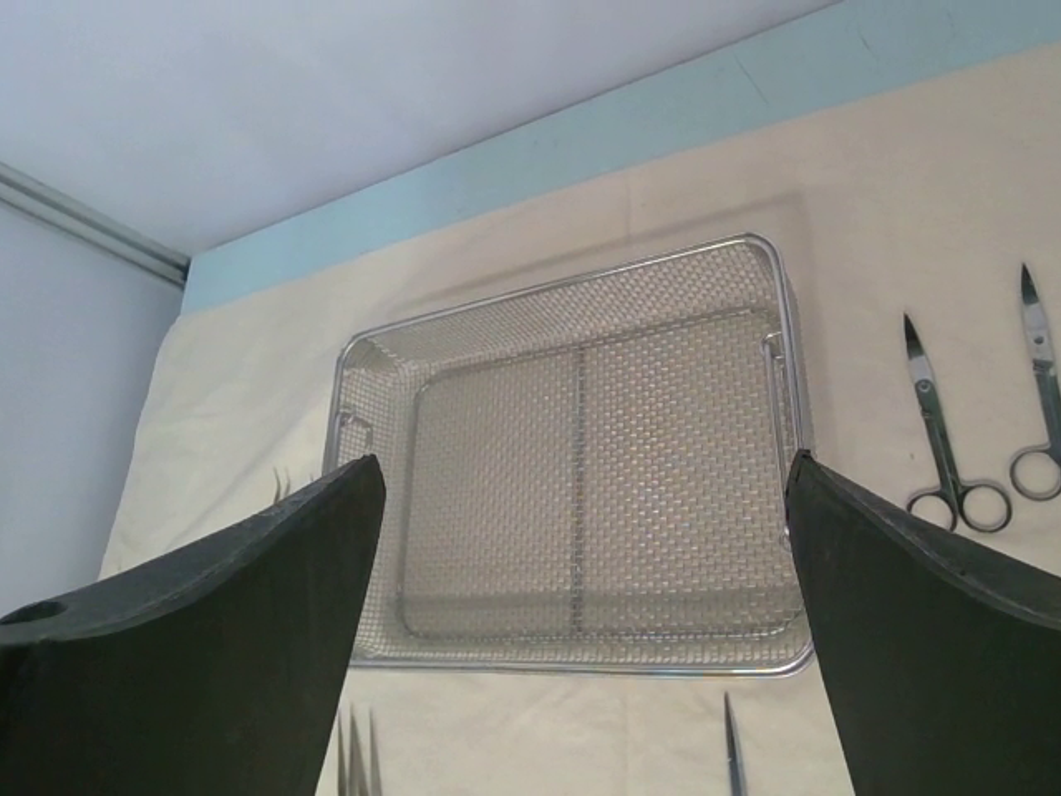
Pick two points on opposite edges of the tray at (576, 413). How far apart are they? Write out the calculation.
Real size: about 25.8 cm
Opposite edges: (562, 281), (571, 671)
Apparent size = sqrt((571 - 562)^2 + (671 - 281)^2) = 390 px
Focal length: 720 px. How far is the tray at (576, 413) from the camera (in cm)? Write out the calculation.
Depth = focal length * real size / apparent size = 720 * 25.8 / 390 = 47.6 cm
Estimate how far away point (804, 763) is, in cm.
38.4
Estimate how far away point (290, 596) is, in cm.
10.4
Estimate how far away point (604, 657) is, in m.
0.456
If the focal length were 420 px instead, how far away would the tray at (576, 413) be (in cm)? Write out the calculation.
Depth = focal length * real size / apparent size = 420 * 25.8 / 390 = 27.8 cm
